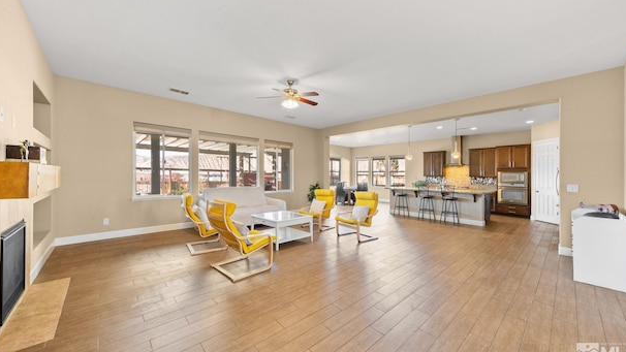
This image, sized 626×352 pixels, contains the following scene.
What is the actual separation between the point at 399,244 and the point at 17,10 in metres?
5.81

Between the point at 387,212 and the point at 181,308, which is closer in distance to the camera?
the point at 181,308

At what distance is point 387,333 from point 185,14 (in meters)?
3.57

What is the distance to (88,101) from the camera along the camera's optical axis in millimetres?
4478

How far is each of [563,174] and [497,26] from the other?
2975mm

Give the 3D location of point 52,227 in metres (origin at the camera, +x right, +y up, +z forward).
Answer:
(-4.39, -0.87, 4.09)

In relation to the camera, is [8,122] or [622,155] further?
[622,155]

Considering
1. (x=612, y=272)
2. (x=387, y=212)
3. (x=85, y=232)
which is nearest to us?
(x=612, y=272)

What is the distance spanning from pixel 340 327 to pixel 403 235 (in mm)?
3641

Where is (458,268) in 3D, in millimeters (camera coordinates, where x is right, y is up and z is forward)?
(2019, -1296, 3489)

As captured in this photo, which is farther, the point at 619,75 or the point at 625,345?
the point at 619,75

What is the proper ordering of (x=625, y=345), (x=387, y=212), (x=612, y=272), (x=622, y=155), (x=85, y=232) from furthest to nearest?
(x=387, y=212) > (x=85, y=232) > (x=622, y=155) > (x=612, y=272) > (x=625, y=345)

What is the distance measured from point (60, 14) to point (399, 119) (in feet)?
20.3

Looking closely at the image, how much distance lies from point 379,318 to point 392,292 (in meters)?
0.57

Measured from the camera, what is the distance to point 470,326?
85.3 inches

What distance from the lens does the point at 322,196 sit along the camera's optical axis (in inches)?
246

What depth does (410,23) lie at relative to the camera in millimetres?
2667

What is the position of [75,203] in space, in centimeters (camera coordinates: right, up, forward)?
(-429, -51, 440)

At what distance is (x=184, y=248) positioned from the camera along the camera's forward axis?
425cm

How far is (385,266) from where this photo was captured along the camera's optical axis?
3.54 metres

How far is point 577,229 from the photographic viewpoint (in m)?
3.15

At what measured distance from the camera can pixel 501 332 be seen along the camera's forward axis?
6.85ft

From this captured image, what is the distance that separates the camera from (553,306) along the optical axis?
100 inches
